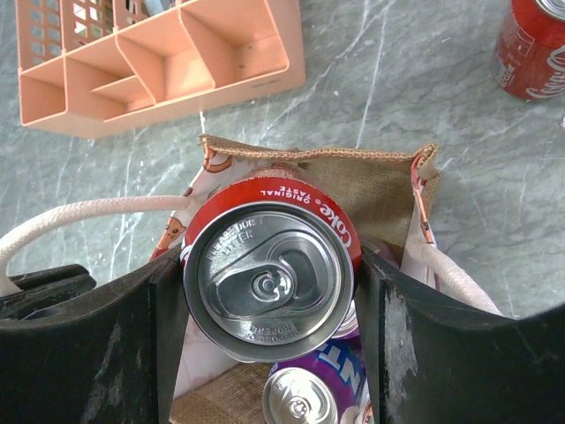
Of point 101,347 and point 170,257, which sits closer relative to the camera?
point 101,347

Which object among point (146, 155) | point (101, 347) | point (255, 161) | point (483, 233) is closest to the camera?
point (101, 347)

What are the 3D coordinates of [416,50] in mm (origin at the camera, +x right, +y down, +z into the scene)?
(114, -142, 309)

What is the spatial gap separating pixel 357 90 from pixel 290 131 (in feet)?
0.253

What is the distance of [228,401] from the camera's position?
0.253 m

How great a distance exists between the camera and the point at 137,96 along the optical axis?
42.2 cm

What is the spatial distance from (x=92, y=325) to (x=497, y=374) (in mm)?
70

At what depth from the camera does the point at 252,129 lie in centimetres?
37.6

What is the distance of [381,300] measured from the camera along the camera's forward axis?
0.331 feet

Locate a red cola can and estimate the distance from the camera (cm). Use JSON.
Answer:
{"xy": [265, 278], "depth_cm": 11.2}

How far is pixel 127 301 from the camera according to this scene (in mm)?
84

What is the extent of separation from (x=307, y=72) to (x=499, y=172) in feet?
0.657

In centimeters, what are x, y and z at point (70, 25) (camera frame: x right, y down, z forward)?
(-24.4, -20.5, 38.2)

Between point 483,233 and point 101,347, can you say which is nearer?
point 101,347

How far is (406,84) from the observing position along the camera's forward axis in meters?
0.312

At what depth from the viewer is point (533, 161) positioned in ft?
0.893

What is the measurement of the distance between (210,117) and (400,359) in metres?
0.365

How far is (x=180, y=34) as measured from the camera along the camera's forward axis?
34.6 centimetres
